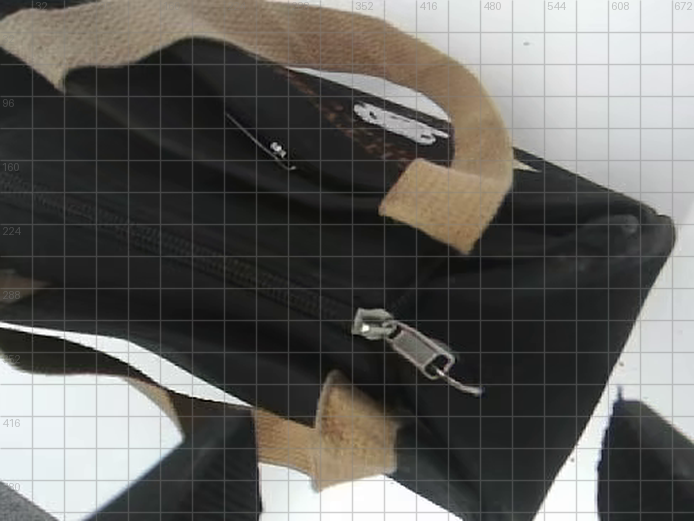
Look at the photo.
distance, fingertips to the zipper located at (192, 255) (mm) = 97
